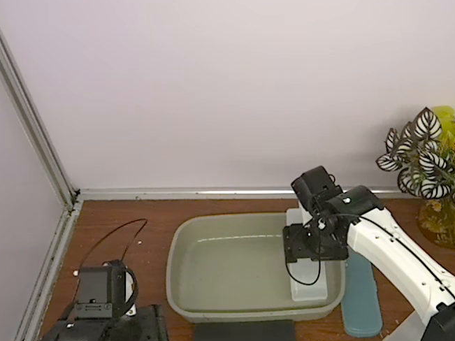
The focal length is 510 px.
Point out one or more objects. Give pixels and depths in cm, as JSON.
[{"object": "dark grey flat pencil case", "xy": [237, 339], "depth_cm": 98.7}]
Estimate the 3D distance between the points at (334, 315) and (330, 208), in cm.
33.9
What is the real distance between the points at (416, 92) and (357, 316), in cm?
47.4
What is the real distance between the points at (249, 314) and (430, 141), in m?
0.475
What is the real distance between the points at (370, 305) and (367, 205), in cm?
33.4
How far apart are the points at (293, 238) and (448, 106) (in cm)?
47.1
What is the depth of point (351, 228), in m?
0.726
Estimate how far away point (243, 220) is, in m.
1.181
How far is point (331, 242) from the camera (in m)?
0.819
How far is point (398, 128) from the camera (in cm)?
98.9
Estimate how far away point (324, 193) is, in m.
0.800
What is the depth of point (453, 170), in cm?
92.6
